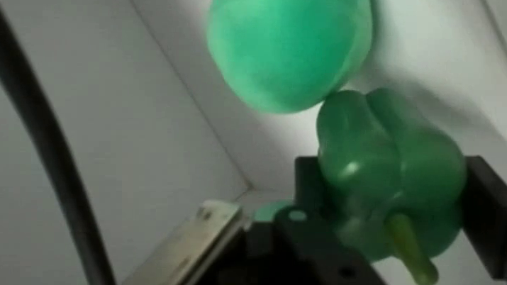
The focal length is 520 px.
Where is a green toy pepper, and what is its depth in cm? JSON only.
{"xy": [393, 168], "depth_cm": 14.6}
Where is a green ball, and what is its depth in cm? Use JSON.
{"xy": [289, 35], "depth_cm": 17.6}
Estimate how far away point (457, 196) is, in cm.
15.2
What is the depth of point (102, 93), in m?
0.366
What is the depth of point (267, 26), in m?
0.175
